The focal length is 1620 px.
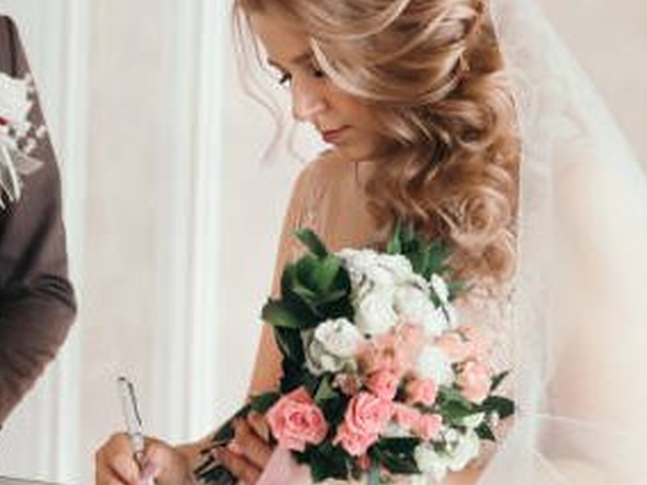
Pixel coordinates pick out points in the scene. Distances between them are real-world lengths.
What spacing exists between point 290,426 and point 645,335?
633 millimetres

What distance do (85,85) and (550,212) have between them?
9.73 ft

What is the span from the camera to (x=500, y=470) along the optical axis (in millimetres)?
2382

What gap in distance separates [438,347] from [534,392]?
11.2 inches

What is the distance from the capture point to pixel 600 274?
8.25 ft

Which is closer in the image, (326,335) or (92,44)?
(326,335)

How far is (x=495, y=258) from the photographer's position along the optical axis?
8.96 ft

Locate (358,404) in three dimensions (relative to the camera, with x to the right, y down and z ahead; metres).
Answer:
(0.05, 0.22, 2.17)

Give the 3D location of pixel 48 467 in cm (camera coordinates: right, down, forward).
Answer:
(-89, 73, 529)

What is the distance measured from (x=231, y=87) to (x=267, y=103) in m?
1.87

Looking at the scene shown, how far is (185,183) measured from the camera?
5.05 meters

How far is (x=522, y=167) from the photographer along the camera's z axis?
8.31 ft

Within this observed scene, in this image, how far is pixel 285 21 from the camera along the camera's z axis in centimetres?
272

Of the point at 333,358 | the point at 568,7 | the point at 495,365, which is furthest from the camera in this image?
the point at 568,7

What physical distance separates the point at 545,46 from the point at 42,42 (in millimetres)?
2958

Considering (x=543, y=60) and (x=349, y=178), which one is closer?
(x=543, y=60)

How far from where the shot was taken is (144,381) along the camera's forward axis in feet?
16.9

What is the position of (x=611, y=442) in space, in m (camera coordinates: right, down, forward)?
(0.44, 0.30, 2.45)

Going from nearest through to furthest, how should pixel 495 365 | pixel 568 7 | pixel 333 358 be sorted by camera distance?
pixel 333 358 → pixel 495 365 → pixel 568 7

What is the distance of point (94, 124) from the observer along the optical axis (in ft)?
17.2

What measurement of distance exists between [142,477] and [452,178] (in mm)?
757

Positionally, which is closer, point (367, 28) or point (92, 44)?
point (367, 28)

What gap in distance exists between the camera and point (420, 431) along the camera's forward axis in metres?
2.18
